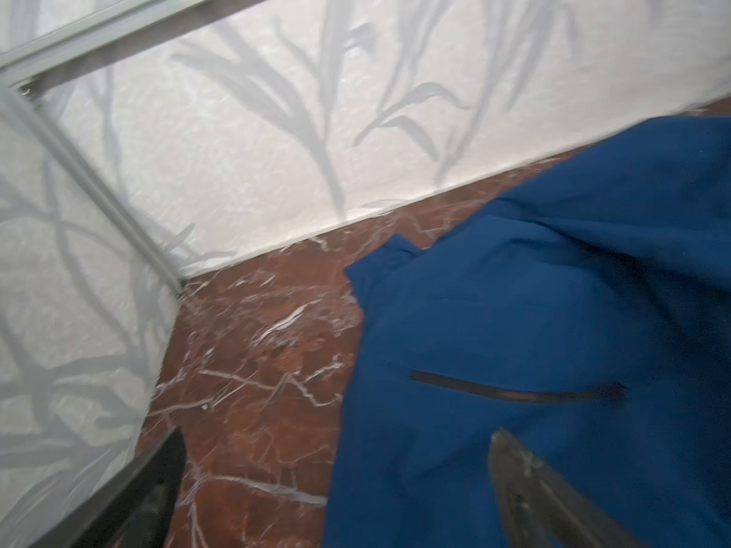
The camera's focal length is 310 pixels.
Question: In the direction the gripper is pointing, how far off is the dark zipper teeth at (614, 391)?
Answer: 134 mm

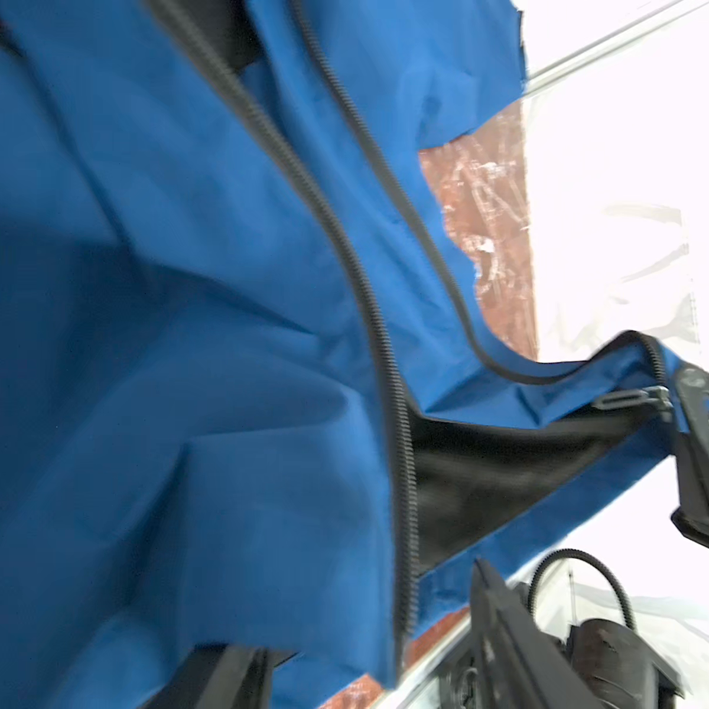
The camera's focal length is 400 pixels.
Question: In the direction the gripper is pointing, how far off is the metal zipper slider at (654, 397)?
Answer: 120 mm

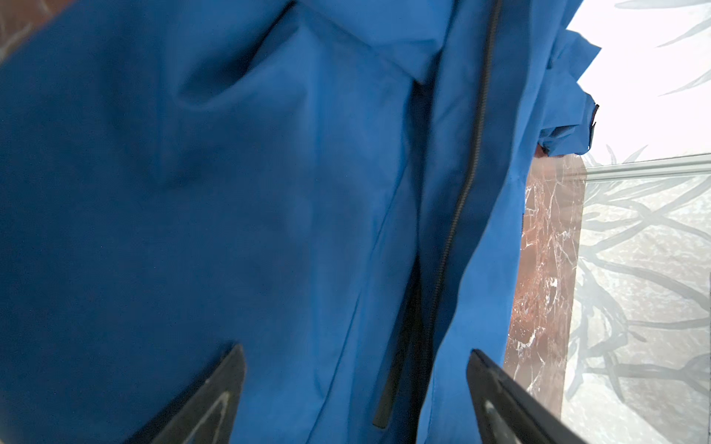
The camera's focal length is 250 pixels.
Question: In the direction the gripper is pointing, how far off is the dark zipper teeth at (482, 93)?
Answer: 108 mm

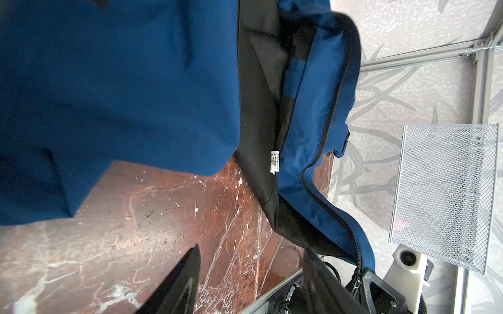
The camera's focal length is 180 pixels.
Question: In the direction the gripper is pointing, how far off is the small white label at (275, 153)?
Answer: 201 mm

